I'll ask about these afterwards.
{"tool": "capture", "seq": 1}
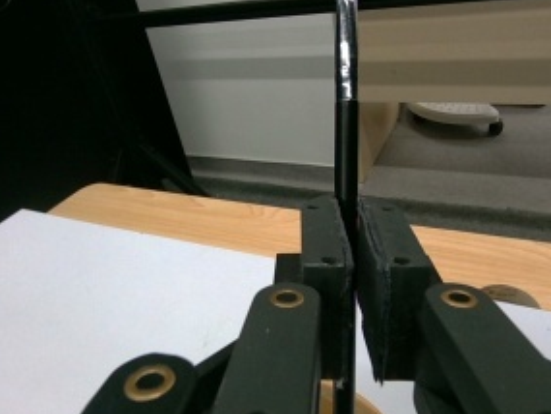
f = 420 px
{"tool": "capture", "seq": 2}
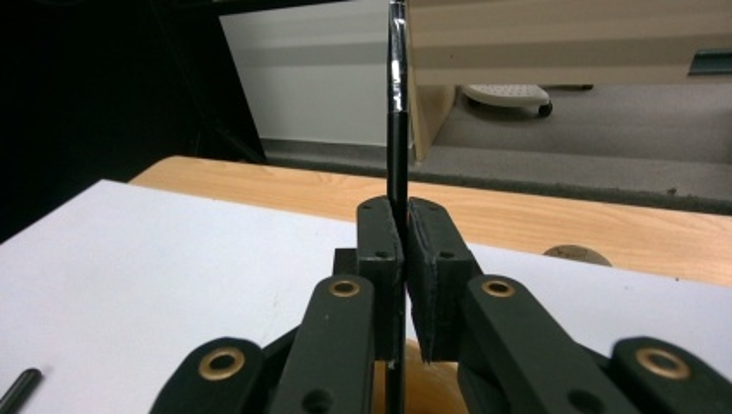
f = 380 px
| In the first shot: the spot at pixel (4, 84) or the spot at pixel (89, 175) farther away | spot at pixel (89, 175) |
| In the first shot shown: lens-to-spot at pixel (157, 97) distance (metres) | 1.5 |
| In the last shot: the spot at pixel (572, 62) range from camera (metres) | 1.1 |
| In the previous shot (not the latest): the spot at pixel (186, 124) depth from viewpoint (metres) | 1.8 |
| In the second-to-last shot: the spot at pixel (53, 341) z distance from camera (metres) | 0.3 |
